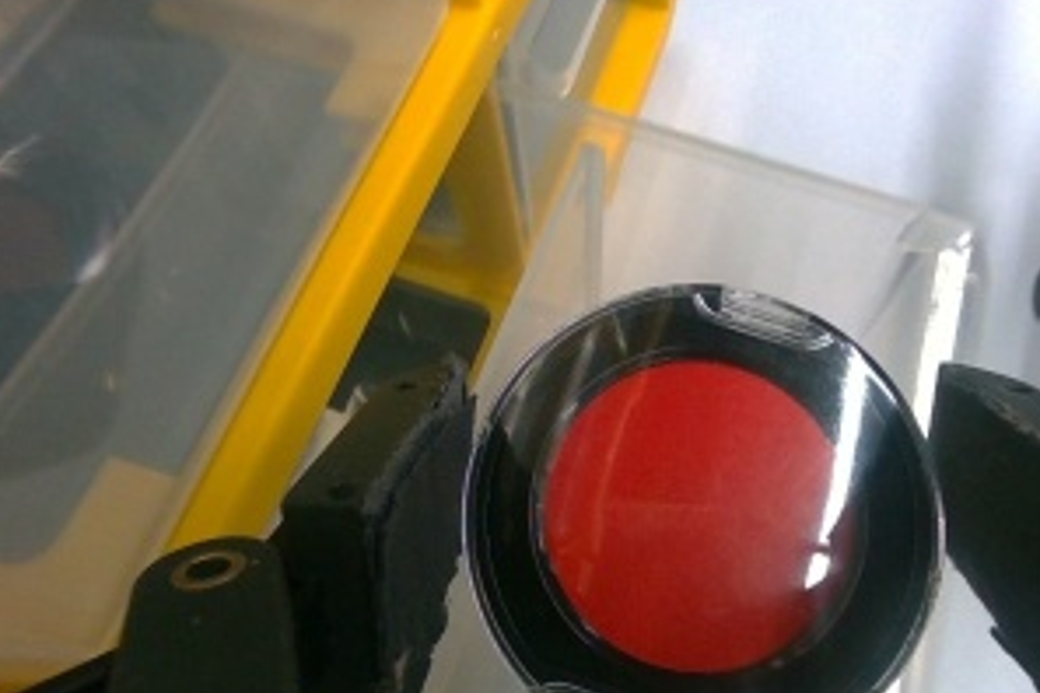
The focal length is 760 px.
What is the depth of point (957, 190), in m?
0.270
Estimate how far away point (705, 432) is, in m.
0.088
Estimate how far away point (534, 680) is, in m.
0.080
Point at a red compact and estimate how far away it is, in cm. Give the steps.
Position in the image: (702, 537)
Edge pixels: (494, 633), (911, 425)
Apparent span = sqrt((911 - 494)**2 + (633 - 425)**2) = 466 px
Real span ~ 5.2 cm
Depth = focal length * real span / apparent span = 760 * 5.2 / 466 = 8.5 cm
